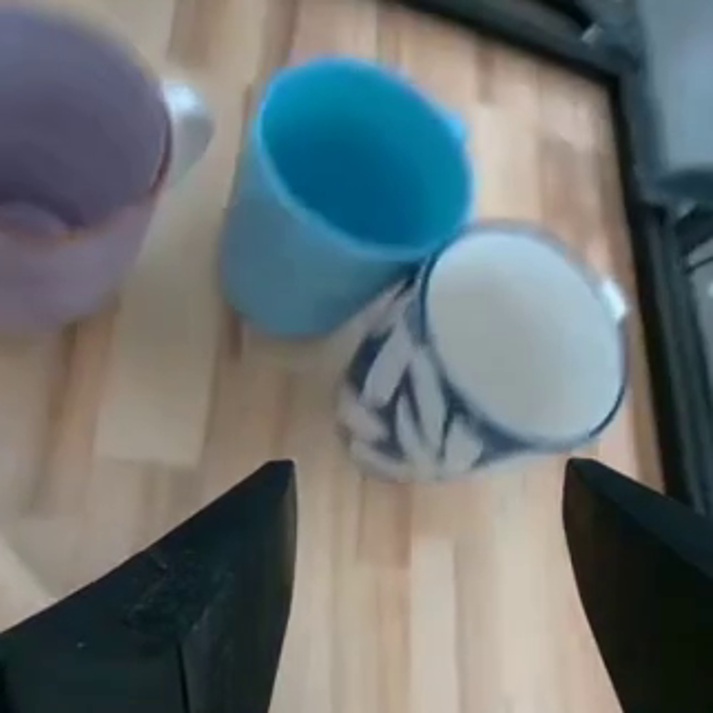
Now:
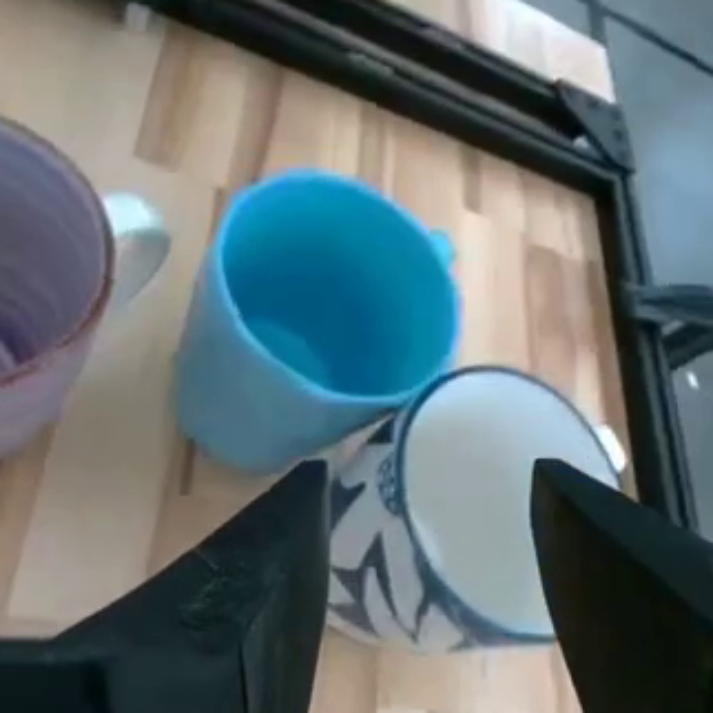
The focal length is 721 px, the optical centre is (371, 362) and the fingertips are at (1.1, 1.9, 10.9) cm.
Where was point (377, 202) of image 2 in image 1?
[396, 84]
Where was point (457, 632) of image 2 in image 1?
[479, 445]
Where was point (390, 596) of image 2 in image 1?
[419, 421]
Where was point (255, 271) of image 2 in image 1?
[291, 142]
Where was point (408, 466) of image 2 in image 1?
[431, 307]
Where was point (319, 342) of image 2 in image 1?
[347, 204]
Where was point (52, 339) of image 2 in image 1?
[120, 202]
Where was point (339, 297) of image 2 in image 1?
[364, 175]
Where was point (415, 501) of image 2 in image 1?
[439, 335]
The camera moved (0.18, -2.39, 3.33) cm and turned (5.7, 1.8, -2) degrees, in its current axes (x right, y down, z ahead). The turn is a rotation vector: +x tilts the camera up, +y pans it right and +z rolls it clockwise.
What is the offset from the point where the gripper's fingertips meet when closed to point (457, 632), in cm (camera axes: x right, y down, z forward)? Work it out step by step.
Same point in image 1: (479, 445)
Lens distortion: small
Without the rotation = (479, 445) rotated by (-5.7, -1.8, 2) degrees = (453, 522)
Shift in y = 522 - 632 = -110 px
Pixels from centre = 522 - 362 = 160 px
Depth = (focal length * move down - pixels from centre * move ahead) / shift = (721 * (-2.39) - 160 * 3.33) / (-110) = (-1723.19 - 532.8) / (-110) = -2255.99 / (-110) = 20.5 cm
Right of the camera = (x - centre x) * depth / focal length = (457 - 371) * 20.5 / 721 = 2.4 cm
Down from the camera = (y - centre y) * depth / focal length = (632 - 362) * 20.5 / 721 = 7.7 cm
From the fingertips = (right, down, depth) - fingertips = (2.4, 7.7, 20.5) - (1.1, 1.9, 10.9) = (1.3, 5.8, 9.6) cm
Between the fingers? no
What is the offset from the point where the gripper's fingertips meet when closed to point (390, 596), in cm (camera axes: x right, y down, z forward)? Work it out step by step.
Same point in image 1: (419, 421)
Lens distortion: small
Without the rotation = (419, 421) rotated by (-5.7, -1.8, 2) degrees = (393, 495)
Shift in y = 495 - 596 = -101 px
Pixels from centre = 495 - 362 = 133 px
Depth = (focal length * move down - pixels from centre * move ahead) / shift = (721 * (-2.39) - 133 * 3.33) / (-101) = (-1723.19 - 442.89) / (-101) = -2166.08 / (-101) = 21.4 cm
Right of the camera = (x - centre x) * depth / focal length = (390 - 371) * 21.4 / 721 = 0.6 cm
Down from the camera = (y - centre y) * depth / focal length = (596 - 362) * 21.4 / 721 = 6.9 cm
From the fingertips = (right, down, depth) - fingertips = (0.6, 6.9, 21.4) - (1.1, 1.9, 10.9) = (-0.5, 5.0, 10.5) cm
Between the fingers? no
